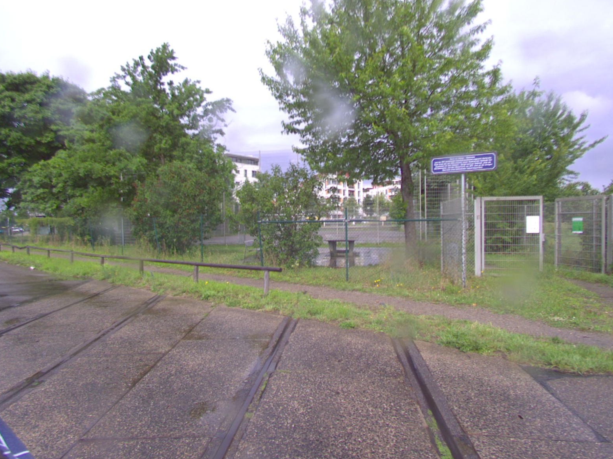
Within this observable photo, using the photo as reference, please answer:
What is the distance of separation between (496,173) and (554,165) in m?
11.5

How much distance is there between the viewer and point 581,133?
23.2 metres

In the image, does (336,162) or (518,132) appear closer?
(518,132)

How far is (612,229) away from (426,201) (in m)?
21.2

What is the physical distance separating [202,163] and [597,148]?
22809 mm

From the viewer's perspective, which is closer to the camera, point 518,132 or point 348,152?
point 518,132

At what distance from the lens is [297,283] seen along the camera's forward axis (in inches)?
391

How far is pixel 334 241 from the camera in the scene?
18588 millimetres

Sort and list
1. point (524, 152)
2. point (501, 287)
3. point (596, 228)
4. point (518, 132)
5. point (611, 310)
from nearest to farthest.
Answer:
point (611, 310) < point (501, 287) < point (518, 132) < point (596, 228) < point (524, 152)

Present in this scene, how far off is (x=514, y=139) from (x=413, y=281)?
4471 millimetres

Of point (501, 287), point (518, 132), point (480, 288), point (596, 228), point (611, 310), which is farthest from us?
point (596, 228)

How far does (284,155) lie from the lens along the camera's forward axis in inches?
1000

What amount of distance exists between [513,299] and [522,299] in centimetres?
21

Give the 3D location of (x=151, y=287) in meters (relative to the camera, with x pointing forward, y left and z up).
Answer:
(9.35, 3.73, -1.35)

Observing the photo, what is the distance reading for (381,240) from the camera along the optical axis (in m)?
24.2

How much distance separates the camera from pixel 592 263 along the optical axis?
35.4 feet

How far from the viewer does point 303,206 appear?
12.4 meters

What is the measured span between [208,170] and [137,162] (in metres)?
4.48

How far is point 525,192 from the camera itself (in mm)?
15169

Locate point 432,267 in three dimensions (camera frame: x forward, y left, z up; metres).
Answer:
(11.66, -3.71, -1.11)

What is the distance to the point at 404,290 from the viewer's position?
8626 millimetres

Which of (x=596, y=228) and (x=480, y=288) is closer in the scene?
(x=480, y=288)

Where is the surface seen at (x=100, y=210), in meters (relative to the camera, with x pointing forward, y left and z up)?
(24.03, 12.75, 1.14)
